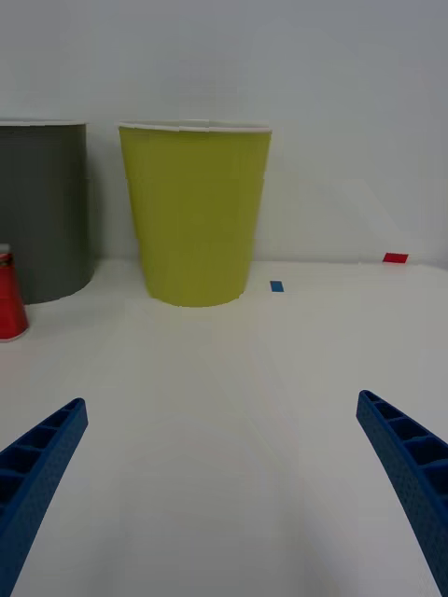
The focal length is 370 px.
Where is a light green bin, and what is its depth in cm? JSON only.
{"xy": [197, 215], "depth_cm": 44.8}
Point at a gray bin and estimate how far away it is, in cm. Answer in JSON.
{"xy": [42, 215], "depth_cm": 45.7}
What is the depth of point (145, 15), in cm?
49.6
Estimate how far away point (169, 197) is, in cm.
43.7
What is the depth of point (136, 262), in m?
0.656
